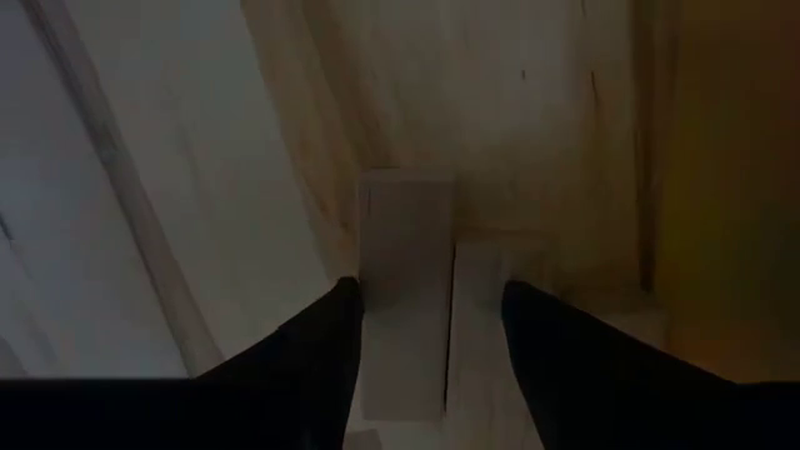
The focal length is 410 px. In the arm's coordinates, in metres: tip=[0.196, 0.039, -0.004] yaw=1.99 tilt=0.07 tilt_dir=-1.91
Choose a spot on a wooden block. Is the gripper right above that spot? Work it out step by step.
Wooden block: at (406, 195)
Where the gripper would land: (440, 299)
Gap right in the picture ≈ -0.009 m
Gap up in the picture ≈ 0.029 m
Picture right, in the arm's axes = (cos(yaw), sin(yaw)) = (cos(1.99), sin(1.99)) = (-0.407, 0.913)
Picture up, in the arm's axes = (-sin(yaw), cos(yaw)) = (-0.913, -0.407)
Move = gap right × picture right + gap up × picture up = -0.009 × (-0.407, 0.913) + 0.029 × (-0.913, -0.407) = (-0.023, -0.020) m
Goal = tip + move = (0.196, 0.039) + (-0.023, -0.020) = (0.173, 0.019) m
Length of the move = √((-0.023)² + (-0.020)²) = 0.030 m
Lined up (within 0.02 m)? 0.030 ≥ 0.02, so no
